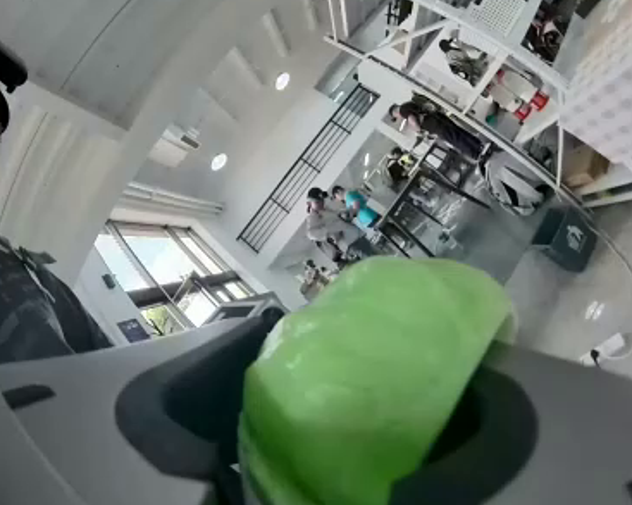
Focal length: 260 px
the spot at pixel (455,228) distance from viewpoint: 102.1 in.
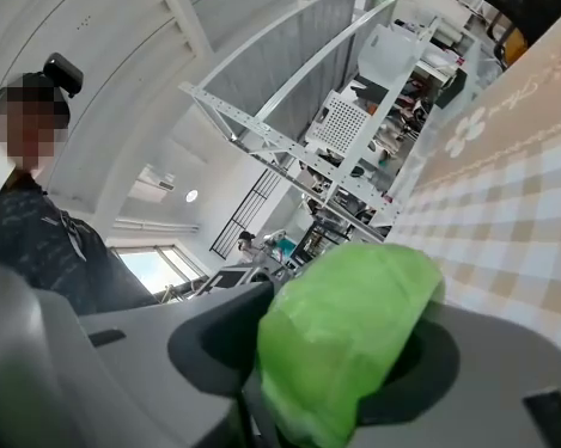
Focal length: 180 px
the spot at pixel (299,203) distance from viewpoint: 258.3 in.
